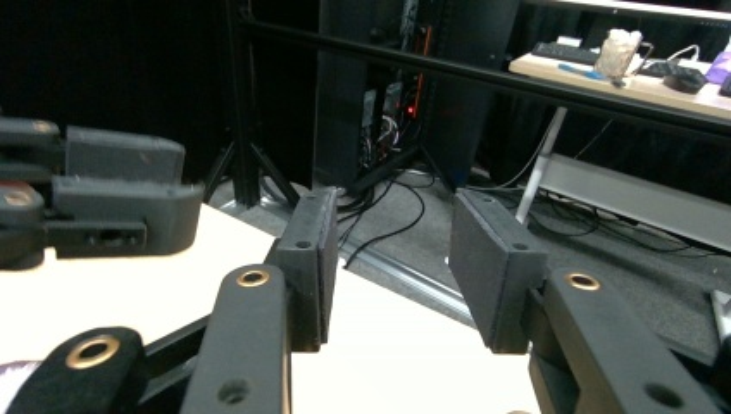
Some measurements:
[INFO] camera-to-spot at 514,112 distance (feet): 6
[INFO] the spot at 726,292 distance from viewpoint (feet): 5
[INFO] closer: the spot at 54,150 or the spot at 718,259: spot at 54,150
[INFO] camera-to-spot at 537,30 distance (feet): 5
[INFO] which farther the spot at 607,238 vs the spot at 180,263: spot at 607,238
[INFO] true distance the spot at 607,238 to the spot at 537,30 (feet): 3
